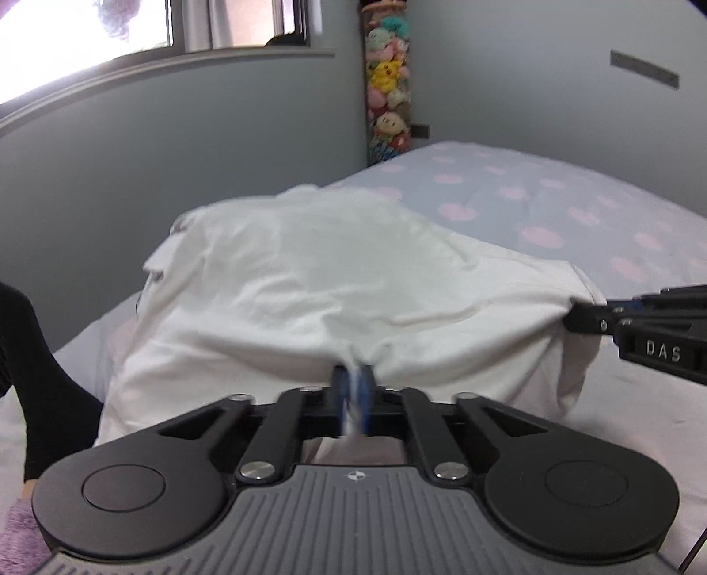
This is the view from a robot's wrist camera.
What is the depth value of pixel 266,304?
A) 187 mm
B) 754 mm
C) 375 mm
A) 187 mm
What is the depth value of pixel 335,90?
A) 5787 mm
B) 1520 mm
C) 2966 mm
B) 1520 mm
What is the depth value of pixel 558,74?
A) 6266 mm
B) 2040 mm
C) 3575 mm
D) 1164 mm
D) 1164 mm
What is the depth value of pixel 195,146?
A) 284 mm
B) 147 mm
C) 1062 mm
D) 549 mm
C) 1062 mm
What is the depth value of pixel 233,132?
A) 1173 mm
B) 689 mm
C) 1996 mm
A) 1173 mm
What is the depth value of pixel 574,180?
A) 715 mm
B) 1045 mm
A) 715 mm
